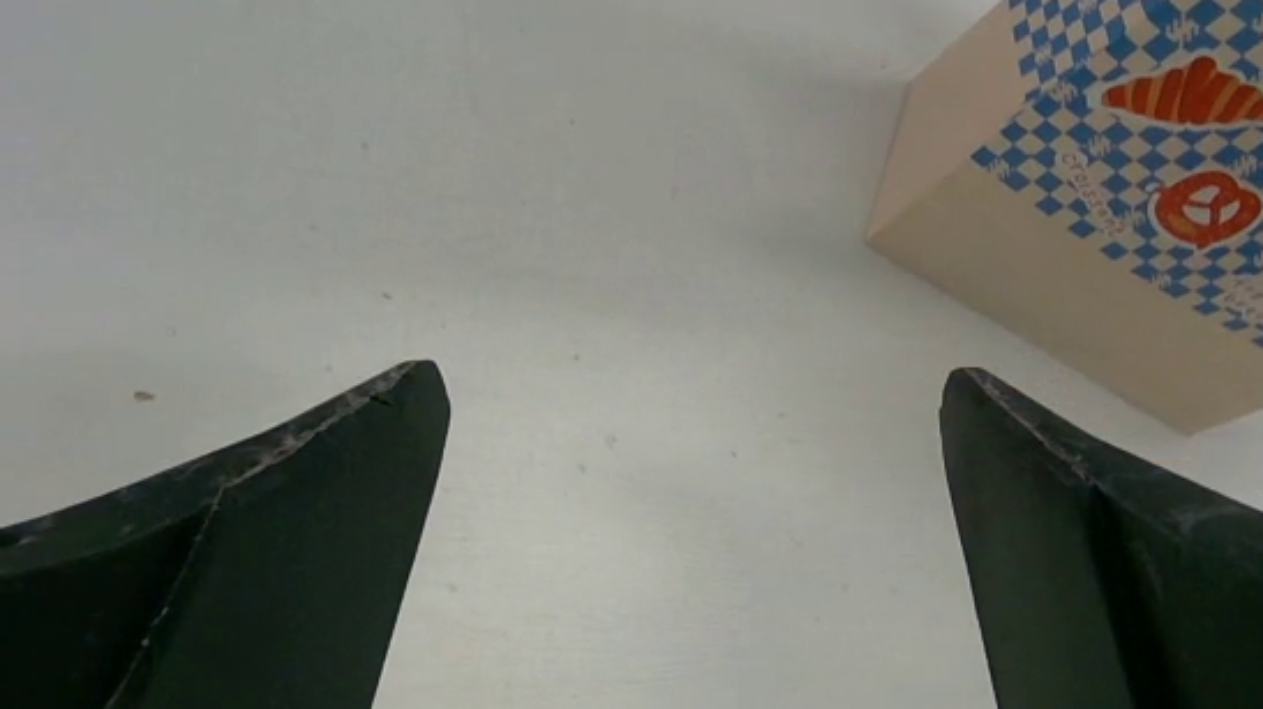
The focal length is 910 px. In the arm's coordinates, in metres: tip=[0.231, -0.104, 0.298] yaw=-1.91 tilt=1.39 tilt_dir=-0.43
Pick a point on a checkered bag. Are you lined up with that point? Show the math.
Checkered bag: pixel (1238, 130)
Spot straight below the gripper: (405, 607)
Gap right in the image ~ 0.308 m
Gap up in the image ~ 0.205 m
Image right, in the arm's axes = (cos(yaw), sin(yaw)) = (cos(-1.91), sin(-1.91)) = (-0.333, -0.943)
Image up, in the arm's axes = (-sin(yaw), cos(yaw)) = (0.943, -0.333)
Move = gap right * image right + gap up * image up = 0.308 * (-0.333, -0.943) + 0.205 * (0.943, -0.333) = (0.091, -0.359) m
New position = tip + move = (0.231, -0.104) + (0.091, -0.359) = (0.322, -0.463) m
Distance to move = sqrt(0.091**2 + (-0.359)**2) = 0.370 m
Lined up (within 0.02 m)? 0.370 >= 0.02, so no
